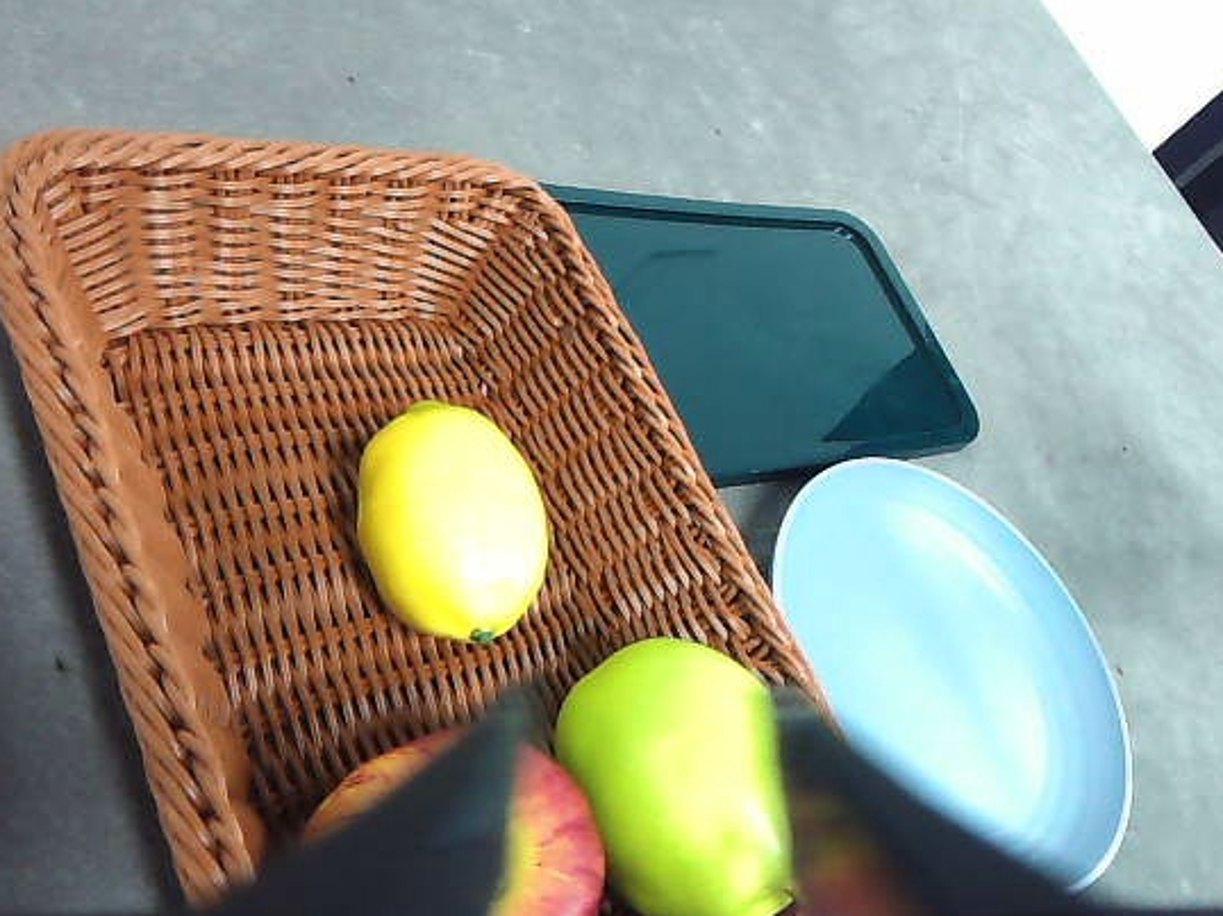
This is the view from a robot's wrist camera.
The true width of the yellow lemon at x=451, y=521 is 6 centimetres.
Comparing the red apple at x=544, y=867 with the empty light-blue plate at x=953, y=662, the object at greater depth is the empty light-blue plate.
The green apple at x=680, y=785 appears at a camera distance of 28 centimetres.
